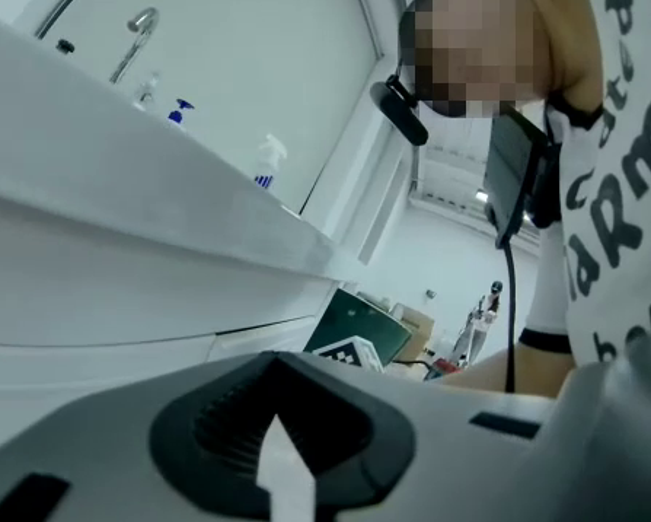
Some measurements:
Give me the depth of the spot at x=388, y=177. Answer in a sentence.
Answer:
The spot at x=388, y=177 is at a depth of 2.29 metres.
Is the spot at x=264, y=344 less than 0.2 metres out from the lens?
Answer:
No
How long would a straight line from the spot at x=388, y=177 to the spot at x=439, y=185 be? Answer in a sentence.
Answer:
As the crow flies, the spot at x=388, y=177 to the spot at x=439, y=185 is 1.81 metres.
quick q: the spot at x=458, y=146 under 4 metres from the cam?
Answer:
Yes
